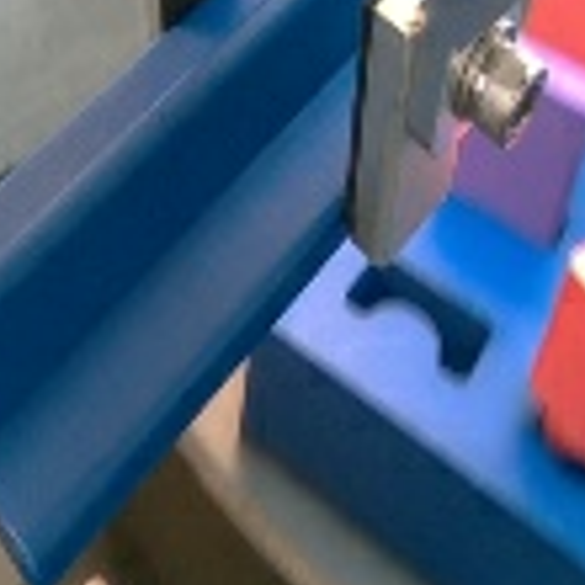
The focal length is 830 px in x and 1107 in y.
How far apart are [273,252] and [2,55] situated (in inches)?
12.28

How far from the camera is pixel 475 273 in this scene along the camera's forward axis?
0.331 m

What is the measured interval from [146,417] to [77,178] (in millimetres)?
28

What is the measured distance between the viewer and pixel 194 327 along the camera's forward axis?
12.5cm

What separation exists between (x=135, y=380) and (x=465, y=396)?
0.191 metres

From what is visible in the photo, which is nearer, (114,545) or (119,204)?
(119,204)

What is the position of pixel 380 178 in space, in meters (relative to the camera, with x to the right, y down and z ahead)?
(0.013, -0.013, 0.121)

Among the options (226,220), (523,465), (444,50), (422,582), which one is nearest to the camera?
(444,50)

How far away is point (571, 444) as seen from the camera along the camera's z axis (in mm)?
272

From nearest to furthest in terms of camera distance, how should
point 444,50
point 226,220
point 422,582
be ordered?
point 444,50
point 226,220
point 422,582

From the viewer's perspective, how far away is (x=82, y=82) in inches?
16.68

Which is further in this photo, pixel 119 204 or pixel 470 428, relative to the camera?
pixel 470 428

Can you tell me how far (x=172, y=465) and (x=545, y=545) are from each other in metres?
0.118

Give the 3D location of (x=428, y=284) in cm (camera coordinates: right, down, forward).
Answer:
(5.2, -0.3, 32.6)

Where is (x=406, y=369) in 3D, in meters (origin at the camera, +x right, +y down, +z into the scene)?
(0.040, 0.020, 0.295)

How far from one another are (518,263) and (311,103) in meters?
0.211

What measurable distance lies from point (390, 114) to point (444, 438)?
17.6 centimetres

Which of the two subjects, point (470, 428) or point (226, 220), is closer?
point (226, 220)

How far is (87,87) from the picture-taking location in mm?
425

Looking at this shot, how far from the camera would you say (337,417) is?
29.7 cm

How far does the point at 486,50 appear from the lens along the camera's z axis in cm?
11.4

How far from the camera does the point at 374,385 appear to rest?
0.288 metres

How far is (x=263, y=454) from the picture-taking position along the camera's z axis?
32.7cm
